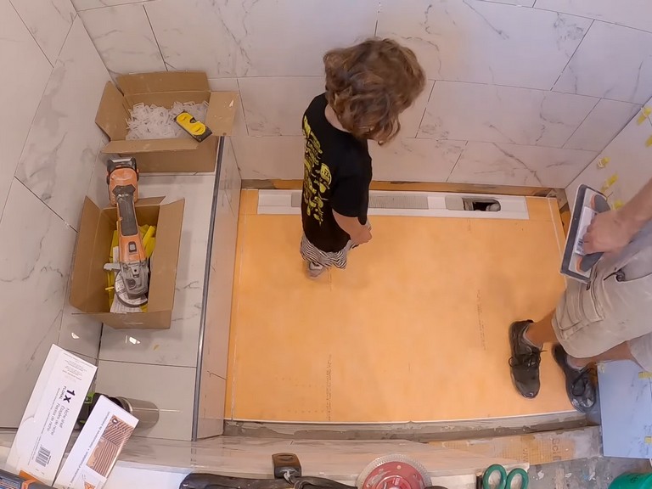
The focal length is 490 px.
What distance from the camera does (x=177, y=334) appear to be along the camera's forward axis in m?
1.42

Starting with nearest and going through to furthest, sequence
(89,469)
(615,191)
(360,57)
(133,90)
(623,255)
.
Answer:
(89,469) < (360,57) < (623,255) < (133,90) < (615,191)

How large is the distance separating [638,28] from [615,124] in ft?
1.36

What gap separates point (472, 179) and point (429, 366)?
2.55 feet

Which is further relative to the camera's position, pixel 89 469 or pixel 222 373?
pixel 222 373

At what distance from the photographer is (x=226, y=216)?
5.72 feet

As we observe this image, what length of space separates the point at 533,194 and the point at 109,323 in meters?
1.77

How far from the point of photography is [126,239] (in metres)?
1.28

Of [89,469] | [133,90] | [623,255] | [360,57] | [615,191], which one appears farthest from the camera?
[615,191]

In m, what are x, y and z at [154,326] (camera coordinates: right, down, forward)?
(-0.49, 0.23, 1.34)

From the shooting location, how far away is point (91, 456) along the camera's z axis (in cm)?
83

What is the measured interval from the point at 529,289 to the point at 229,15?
1509 millimetres

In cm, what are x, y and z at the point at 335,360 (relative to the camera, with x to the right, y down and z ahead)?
(3, 43, 184)

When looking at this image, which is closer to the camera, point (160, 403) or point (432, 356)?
point (160, 403)

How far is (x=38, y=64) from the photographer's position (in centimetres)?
116

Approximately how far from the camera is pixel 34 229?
3.78 feet

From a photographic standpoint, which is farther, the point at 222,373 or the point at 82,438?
the point at 222,373

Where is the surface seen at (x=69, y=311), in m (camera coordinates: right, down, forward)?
(-0.71, 0.18, 1.29)

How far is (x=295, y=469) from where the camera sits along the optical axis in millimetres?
844

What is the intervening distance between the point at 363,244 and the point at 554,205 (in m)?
0.85

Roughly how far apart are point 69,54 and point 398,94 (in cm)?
91

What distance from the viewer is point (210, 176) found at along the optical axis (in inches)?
62.3

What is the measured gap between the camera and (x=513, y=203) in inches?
84.2
